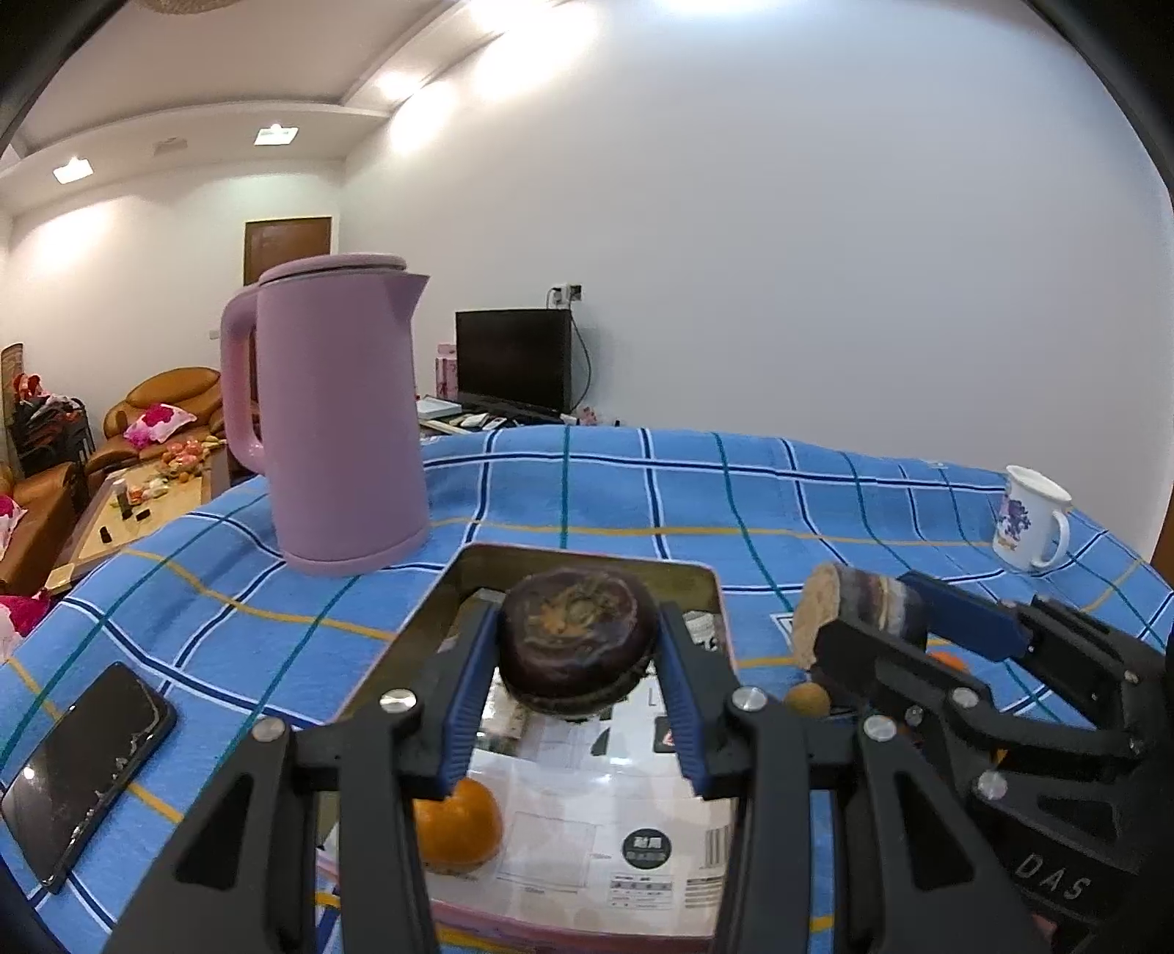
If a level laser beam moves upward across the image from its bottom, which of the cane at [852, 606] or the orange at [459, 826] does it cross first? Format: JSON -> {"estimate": "the orange"}
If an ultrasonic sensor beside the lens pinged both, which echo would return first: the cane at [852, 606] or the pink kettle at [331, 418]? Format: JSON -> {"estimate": "the cane"}
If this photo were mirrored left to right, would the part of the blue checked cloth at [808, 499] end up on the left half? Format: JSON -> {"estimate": "yes"}
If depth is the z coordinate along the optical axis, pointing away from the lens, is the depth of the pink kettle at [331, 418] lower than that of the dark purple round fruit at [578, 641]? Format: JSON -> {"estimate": "no"}
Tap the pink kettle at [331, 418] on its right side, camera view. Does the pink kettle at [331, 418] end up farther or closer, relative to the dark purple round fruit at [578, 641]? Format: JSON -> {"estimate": "farther"}
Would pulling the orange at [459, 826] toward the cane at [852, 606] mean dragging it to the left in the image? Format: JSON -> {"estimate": "no"}
